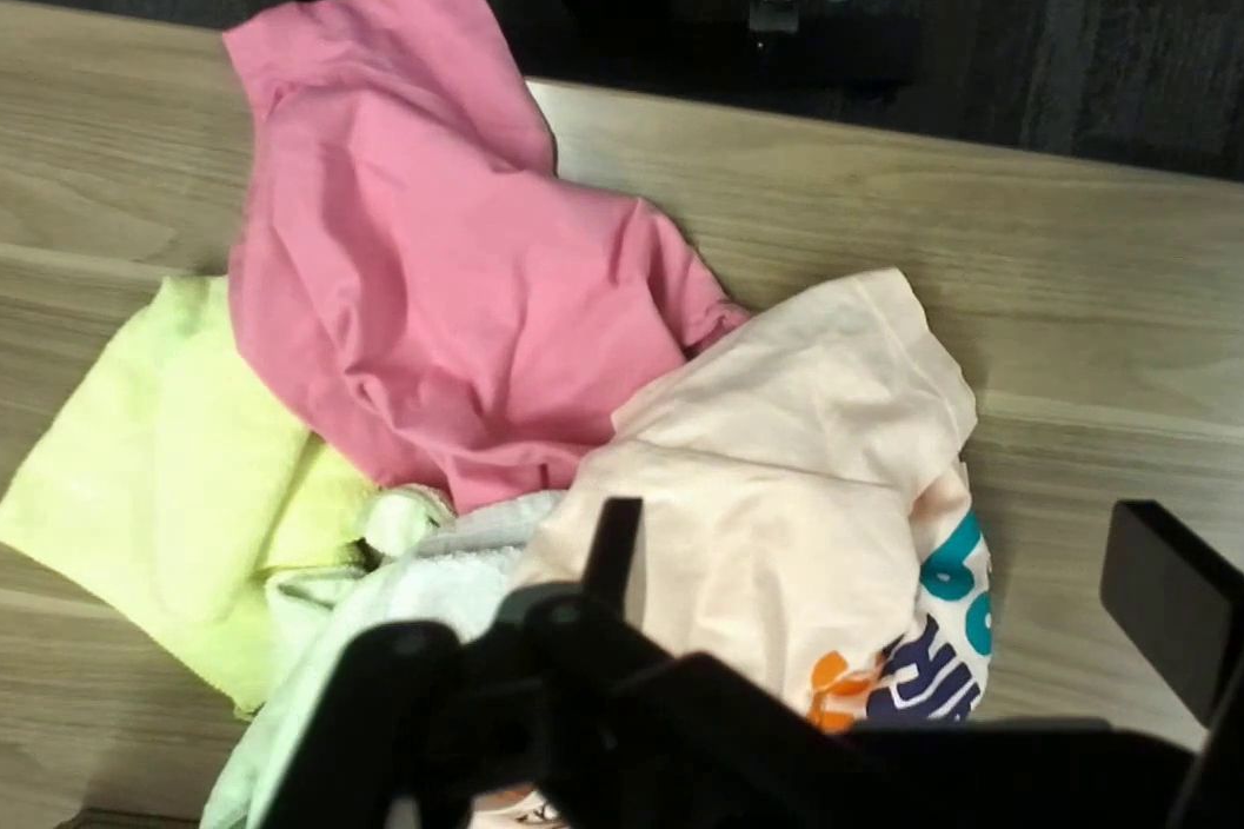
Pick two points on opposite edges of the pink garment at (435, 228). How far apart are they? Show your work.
Physical size ≈ 15.9 cm
Opposite edges: (258, 374), (550, 134)
Size in pixels = sqrt((550 - 258)^2 + (374 - 134)^2) = 378 px
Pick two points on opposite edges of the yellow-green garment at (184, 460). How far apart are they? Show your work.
Physical size ≈ 14.2 cm
Opposite edges: (79, 386), (331, 564)
Size in pixels = sqrt((331 - 79)^2 + (564 - 386)^2) = 309 px
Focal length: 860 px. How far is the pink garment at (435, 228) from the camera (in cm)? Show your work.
Depth = focal length * physical size / size in pixels = 860 * 15.9 / 378 = 36.2 cm
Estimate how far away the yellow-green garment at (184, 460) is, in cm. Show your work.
Depth = focal length * physical size / size in pixels = 860 * 14.2 / 309 = 39.5 cm
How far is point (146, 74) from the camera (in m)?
0.383
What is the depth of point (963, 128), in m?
1.041
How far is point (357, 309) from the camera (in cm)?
33.8
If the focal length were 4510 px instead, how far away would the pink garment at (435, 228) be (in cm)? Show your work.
Depth = focal length * physical size / size in pixels = 4510 * 15.9 / 378 = 189.7 cm
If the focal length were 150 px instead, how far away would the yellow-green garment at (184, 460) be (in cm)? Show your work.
Depth = focal length * physical size / size in pixels = 150 * 14.2 / 309 = 6.9 cm
